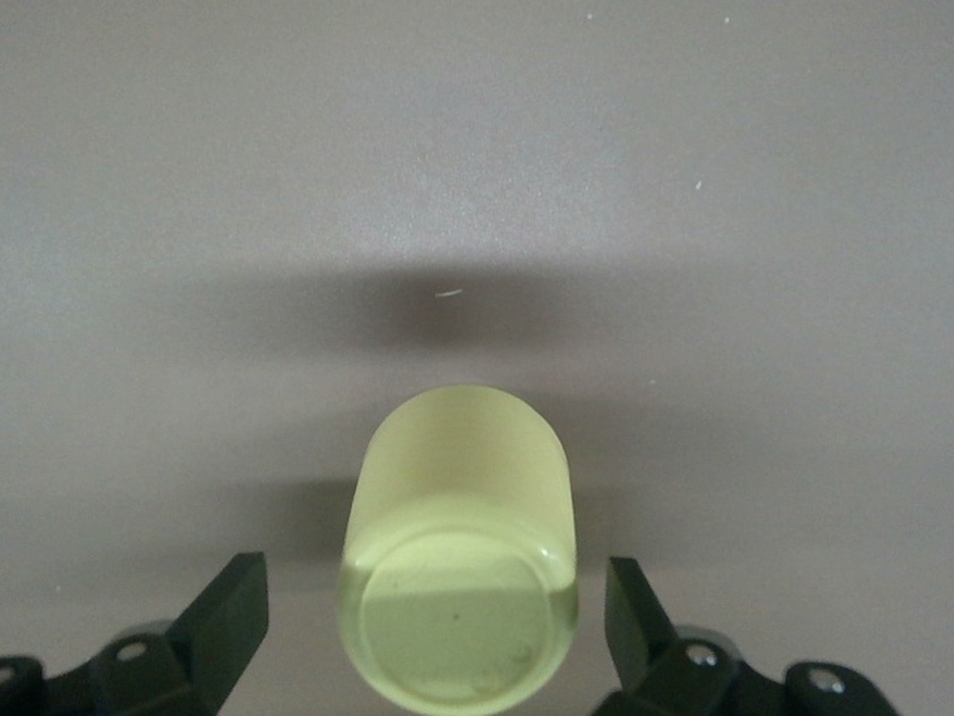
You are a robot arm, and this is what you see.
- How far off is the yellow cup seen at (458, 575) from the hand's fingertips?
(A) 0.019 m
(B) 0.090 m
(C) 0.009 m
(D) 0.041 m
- D
